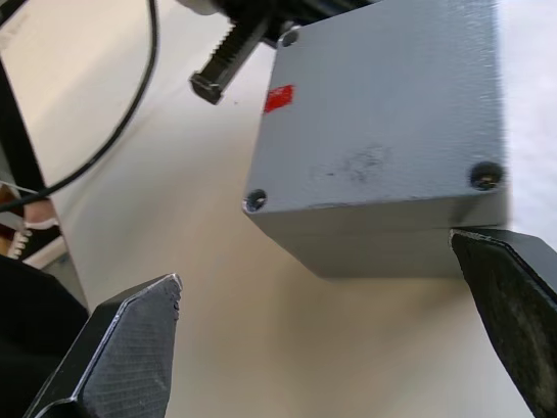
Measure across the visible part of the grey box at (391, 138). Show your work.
Real size ≈ 6.6 cm
Edges: (259, 138), (502, 138)
Apparent size = 502 - 259 = 243 px
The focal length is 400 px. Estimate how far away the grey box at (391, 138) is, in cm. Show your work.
Distance = focal length * real size / apparent size = 400 * 6.6 / 243 = 10.9 cm
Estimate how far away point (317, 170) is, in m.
0.10
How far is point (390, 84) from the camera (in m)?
0.11
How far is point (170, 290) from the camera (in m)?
0.10
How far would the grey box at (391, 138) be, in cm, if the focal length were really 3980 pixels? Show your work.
Distance = focal length * real size / apparent size = 3980 * 6.6 / 243 = 108.1 cm
